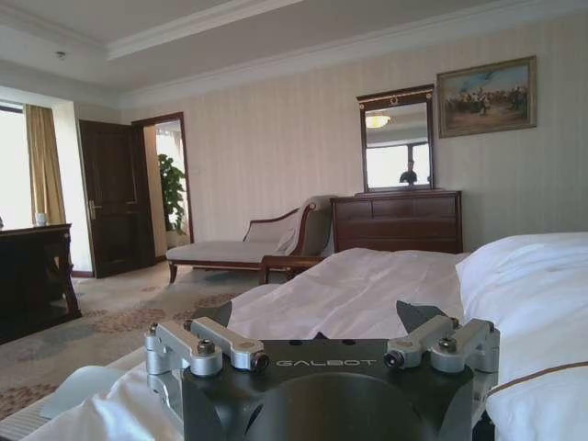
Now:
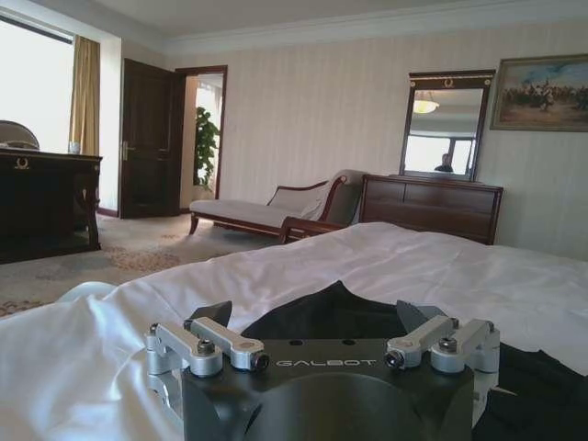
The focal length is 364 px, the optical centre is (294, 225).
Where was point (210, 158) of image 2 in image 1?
[179, 202]
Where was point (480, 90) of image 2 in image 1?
[424, 103]
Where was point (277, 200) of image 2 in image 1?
[252, 235]
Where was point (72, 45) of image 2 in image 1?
[22, 114]
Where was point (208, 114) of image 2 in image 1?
[170, 159]
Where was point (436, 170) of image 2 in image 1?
[400, 180]
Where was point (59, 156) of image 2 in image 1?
[26, 231]
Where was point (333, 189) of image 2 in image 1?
[305, 218]
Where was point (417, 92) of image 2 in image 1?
[367, 112]
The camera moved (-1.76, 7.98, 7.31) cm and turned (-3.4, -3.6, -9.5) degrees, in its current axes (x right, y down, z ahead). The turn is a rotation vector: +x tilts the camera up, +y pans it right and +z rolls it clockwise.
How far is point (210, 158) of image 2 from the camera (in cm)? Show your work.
In image 1: (179, 202)
Lens distortion: small
Without the rotation = (179, 202) rotated by (3.4, 3.6, 9.5) degrees = (210, 164)
Disparity in y = 164 − 158 = 6 px, too small to triangulate
Depth by eye ≈ 523.1 cm
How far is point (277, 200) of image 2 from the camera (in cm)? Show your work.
In image 1: (252, 235)
Lens distortion: small
Without the rotation = (252, 235) rotated by (3.4, 3.6, 9.5) degrees = (276, 208)
Disparity in y = 208 − 200 = 8 px, too small to triangulate
Depth by eye ≈ 406.2 cm
